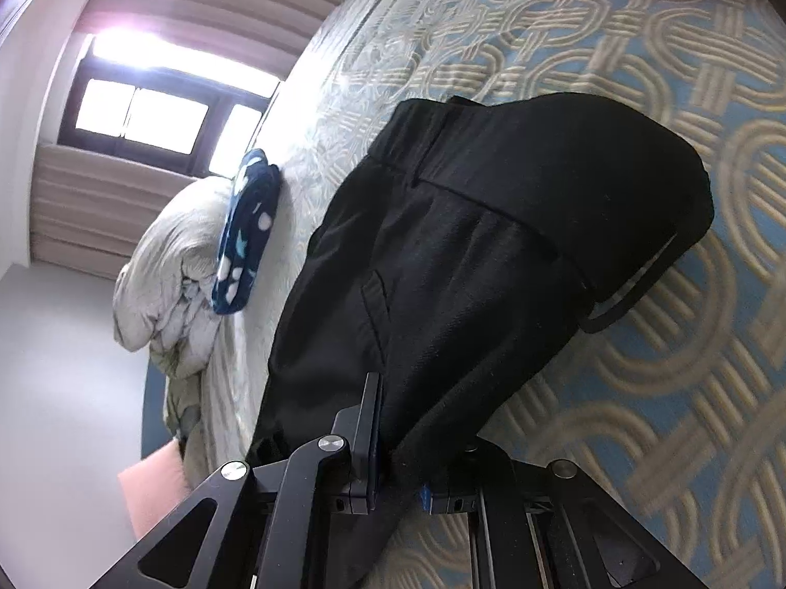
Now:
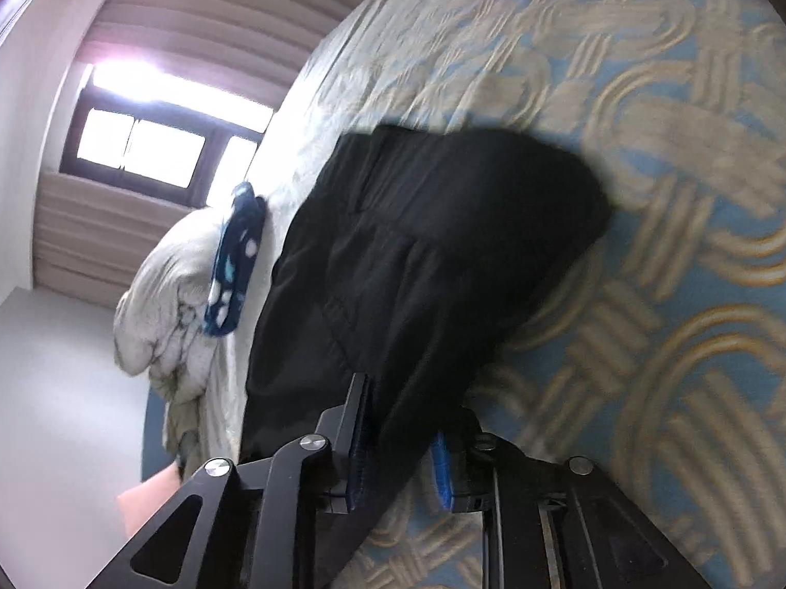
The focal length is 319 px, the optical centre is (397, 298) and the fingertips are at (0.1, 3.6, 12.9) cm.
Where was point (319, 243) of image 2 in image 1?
[368, 215]
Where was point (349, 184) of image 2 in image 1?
[408, 154]
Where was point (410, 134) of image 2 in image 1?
[485, 107]
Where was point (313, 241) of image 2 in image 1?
[361, 213]
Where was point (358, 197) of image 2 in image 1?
[416, 168]
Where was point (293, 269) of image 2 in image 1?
[335, 242]
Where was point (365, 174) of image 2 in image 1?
[426, 144]
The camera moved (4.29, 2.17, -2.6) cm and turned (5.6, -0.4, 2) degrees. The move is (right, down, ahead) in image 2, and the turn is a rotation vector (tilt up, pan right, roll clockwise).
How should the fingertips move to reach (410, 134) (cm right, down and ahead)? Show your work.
Match in image 1: (485, 107)
Lens distortion: too large to triangulate
Depth by eye: about 17.4 cm
Right of the camera: about 0.8 cm
Down from the camera: about -9.9 cm
Offset = (right, down, depth) - fingertips = (0.8, -9.9, 17.4) - (0.1, 3.6, 12.9) = (0.7, -13.5, 4.5) cm
Between the fingers? no
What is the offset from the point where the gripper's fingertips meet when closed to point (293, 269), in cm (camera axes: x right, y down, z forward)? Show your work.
Match in image 1: (335, 242)
Lens distortion: too large to triangulate
Depth by eye: about 21.6 cm
Right of the camera: about -7.3 cm
Down from the camera: about -2.0 cm
Offset = (right, down, depth) - fingertips = (-7.3, -2.0, 21.6) - (0.1, 3.6, 12.9) = (-7.4, -5.6, 8.7) cm
Between the fingers? no
